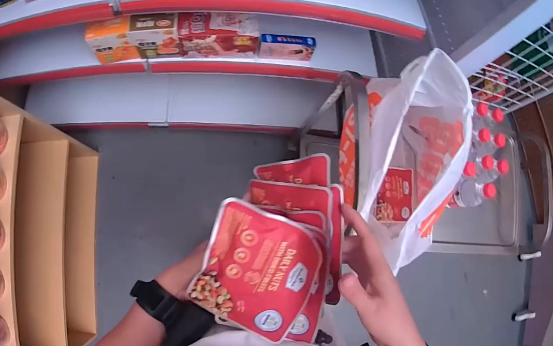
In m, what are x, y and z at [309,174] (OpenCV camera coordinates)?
(0.037, 0.001, 0.355)

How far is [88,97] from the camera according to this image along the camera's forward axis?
1.150 m

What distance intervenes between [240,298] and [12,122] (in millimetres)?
771

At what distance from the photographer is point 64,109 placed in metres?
1.156

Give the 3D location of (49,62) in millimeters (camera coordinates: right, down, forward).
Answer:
(-671, -370, 755)

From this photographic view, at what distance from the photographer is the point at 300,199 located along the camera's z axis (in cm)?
34.1

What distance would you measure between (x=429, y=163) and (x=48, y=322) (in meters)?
1.266

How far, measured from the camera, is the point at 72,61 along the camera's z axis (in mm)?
759

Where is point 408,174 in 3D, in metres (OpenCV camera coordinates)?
(0.326, -0.002, 0.732)

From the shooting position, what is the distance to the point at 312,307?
30.7 cm

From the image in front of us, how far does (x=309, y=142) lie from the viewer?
3.951 feet

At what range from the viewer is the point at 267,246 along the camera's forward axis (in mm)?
291

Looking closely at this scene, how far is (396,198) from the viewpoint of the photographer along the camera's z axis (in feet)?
2.401

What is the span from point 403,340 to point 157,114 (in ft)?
3.837

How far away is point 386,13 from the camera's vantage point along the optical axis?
2.085 ft

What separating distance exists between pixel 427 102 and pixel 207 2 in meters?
0.561
